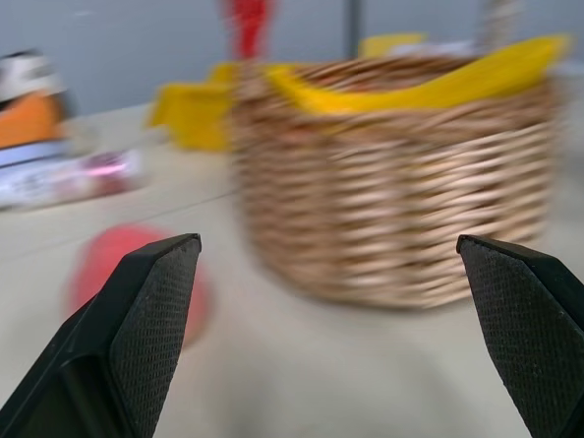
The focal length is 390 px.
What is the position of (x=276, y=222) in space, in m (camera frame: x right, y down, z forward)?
(-0.008, 0.002, 0.202)

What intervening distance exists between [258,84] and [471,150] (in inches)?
4.01

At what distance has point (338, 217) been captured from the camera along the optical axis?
0.179 meters

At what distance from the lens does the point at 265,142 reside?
186 millimetres

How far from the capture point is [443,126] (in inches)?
6.15

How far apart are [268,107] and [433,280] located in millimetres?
112

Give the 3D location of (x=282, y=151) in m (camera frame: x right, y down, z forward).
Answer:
(-0.004, -0.031, 0.180)

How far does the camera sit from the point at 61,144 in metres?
0.375

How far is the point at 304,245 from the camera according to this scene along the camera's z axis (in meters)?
0.195

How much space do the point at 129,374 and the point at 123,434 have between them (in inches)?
0.42

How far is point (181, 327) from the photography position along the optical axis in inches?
3.49

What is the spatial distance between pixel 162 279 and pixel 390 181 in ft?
0.376

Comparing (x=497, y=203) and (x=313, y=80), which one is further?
(x=313, y=80)

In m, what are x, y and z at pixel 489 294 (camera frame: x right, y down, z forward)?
(0.046, 0.018, 0.089)

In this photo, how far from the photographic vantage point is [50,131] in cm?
37.8

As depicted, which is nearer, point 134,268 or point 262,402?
point 134,268

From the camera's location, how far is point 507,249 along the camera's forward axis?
0.274ft

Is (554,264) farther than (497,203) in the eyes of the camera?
No

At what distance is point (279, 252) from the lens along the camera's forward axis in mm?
210

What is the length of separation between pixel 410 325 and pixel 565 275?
0.136 m

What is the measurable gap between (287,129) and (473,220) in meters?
0.093

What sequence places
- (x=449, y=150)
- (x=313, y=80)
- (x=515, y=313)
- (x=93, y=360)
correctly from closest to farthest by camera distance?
(x=93, y=360) < (x=515, y=313) < (x=449, y=150) < (x=313, y=80)

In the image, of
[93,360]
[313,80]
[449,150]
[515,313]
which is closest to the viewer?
[93,360]
